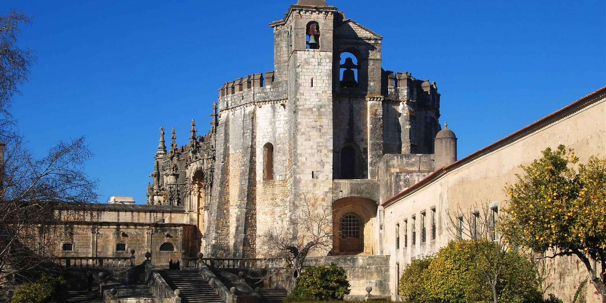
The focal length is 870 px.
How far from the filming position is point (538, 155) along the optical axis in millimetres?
23875

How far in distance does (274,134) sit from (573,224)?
30422 mm

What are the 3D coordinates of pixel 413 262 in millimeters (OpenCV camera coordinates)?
(4153, 4160, 32562)

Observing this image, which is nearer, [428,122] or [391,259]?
[391,259]

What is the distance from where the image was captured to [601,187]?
17734 millimetres

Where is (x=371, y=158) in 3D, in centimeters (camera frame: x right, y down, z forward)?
(365, 38, 4616)

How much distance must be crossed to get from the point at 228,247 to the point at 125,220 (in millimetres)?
9291

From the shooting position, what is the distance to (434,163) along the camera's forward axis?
1687 inches

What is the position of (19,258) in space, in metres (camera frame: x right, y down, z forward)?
(-7.01, 2.63, 21.44)

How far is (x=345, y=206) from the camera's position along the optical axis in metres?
45.4

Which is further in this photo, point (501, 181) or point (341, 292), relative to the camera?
point (341, 292)

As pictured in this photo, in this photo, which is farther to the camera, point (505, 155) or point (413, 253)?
point (413, 253)

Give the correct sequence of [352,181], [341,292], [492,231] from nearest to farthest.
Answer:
[492,231] < [341,292] < [352,181]

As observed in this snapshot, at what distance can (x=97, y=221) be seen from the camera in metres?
51.6

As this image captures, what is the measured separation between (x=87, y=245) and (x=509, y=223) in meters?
35.7

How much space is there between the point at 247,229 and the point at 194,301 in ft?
38.4

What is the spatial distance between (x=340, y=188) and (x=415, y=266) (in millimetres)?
13070

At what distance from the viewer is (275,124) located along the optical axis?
4722cm

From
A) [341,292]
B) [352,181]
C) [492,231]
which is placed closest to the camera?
[492,231]

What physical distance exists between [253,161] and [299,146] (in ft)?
12.9

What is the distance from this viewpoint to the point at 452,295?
26.3m

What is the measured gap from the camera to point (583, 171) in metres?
18.2

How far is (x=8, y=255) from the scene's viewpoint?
2086 centimetres
